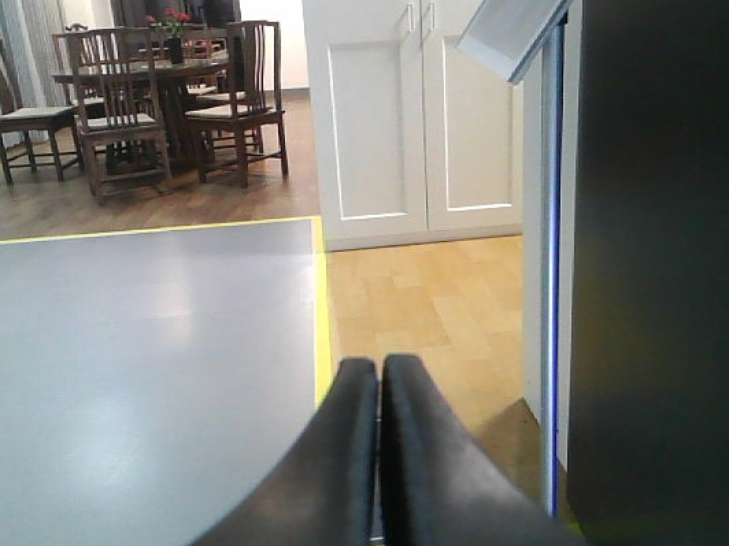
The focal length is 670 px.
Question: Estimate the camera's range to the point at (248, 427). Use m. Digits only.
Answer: 1.57

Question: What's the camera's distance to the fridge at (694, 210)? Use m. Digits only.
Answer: 0.77

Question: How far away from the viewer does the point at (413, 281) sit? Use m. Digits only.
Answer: 2.24

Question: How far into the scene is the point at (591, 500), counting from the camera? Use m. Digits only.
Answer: 1.19

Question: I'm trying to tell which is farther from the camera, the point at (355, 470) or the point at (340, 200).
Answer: point at (340, 200)

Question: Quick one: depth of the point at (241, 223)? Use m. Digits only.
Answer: 2.85

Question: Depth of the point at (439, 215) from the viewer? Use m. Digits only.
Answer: 2.50

